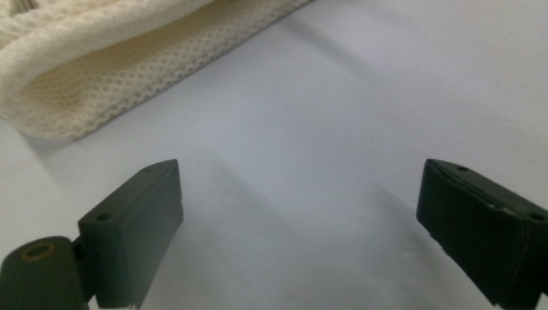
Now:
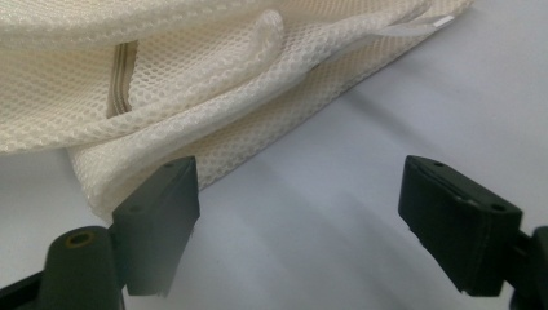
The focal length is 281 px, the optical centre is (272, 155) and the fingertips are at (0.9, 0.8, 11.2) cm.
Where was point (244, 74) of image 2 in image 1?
out of view
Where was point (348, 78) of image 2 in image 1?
[284, 1]
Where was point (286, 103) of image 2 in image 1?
[217, 21]
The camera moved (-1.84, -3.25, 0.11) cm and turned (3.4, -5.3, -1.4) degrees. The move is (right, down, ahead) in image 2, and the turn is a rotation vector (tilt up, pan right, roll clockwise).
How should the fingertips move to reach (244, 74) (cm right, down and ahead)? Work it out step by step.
Match in image 1: out of view, so can't triangulate
Estimated depth ≈ 13.1 cm
Right of the camera = (x - centre x) * depth / focal length = (244 - 272) * 13.1 / 281 = -1.3 cm
Down from the camera = (y - centre y) * depth / focal length = (74 - 155) * 13.1 / 281 = -3.8 cm
From the fingertips = (right, down, depth) - fingertips = (-1.3, -3.8, 13.1) - (0.9, 0.8, 11.2) = (-2.2, -4.6, 1.9) cm
If I closed now, would that point be between the fingertips? no
